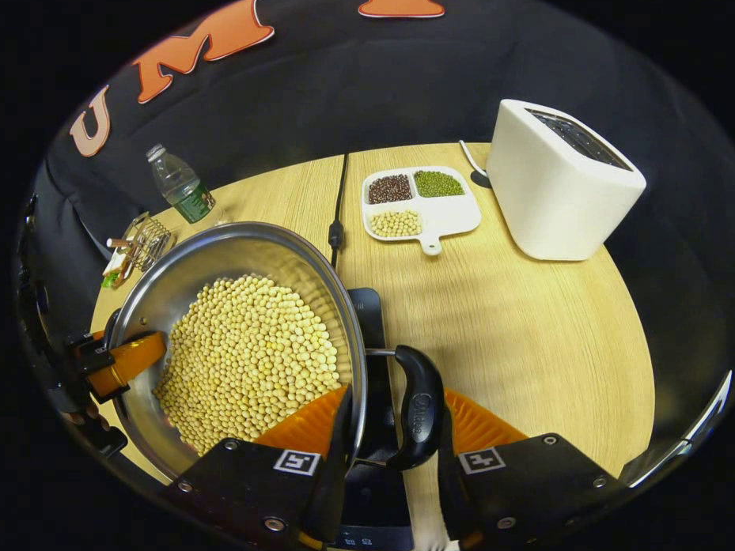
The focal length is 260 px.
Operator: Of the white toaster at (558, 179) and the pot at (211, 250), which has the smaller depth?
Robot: It's the white toaster.
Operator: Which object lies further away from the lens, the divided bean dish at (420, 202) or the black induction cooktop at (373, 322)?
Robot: My answer is the divided bean dish.
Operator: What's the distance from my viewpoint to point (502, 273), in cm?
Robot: Maybe 22.9 cm.
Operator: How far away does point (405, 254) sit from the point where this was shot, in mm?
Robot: About 260 mm.
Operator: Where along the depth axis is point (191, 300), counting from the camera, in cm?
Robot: The camera is 23.5 cm from point (191, 300).
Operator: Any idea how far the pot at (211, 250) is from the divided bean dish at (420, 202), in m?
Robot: I'd say 0.232 m.
